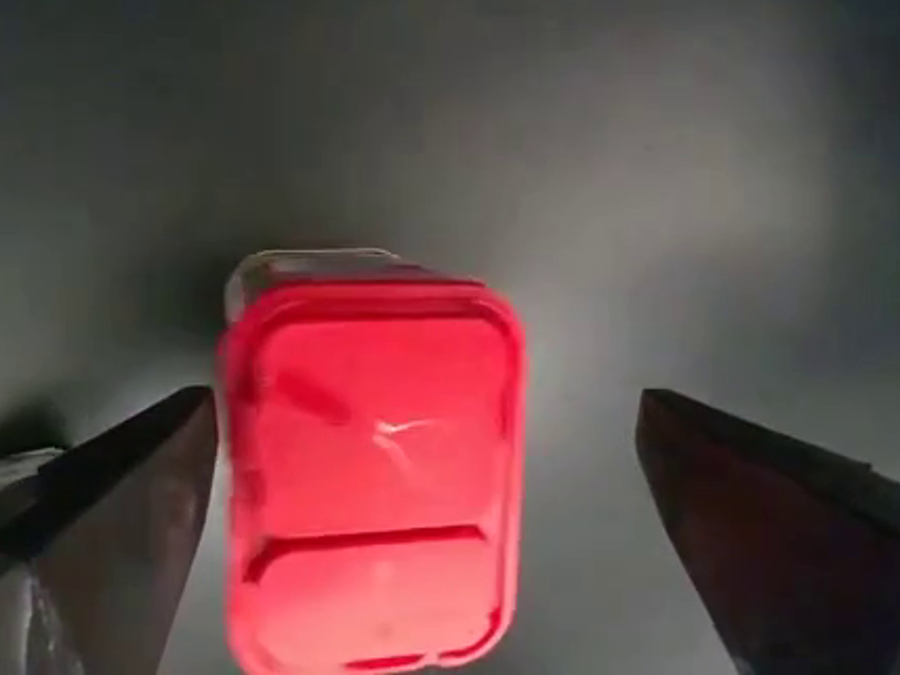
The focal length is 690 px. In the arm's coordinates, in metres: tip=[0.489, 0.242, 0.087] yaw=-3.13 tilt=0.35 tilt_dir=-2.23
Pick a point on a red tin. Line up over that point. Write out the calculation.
Red tin: at (373, 469)
Going straight down, the gripper lands at: (425, 408)
Offset right in the picture ≈ -0.008 m
Offset up in the picture ≈ -0.010 m
Picture right, in the arm's axes = (cos(yaw), sin(yaw)) = (cos(-3.13), sin(-3.13)) = (-1.000, -0.012)
Picture up, in the arm's axes = (-sin(yaw), cos(yaw)) = (0.012, -1.000)
Move = offset right × picture right + offset up × picture up = -0.008 × (-1.000, -0.012) + (-0.010) × (0.012, -1.000) = (0.008, 0.010) m
Goal = tip + move = (0.489, 0.242) + (0.008, 0.010) = (0.497, 0.252) m
Distance to move = √(0.008² + 0.010²) = 0.013 m
Lined up before the move (within 0.02 m)? 0.013 < 0.02, so yes
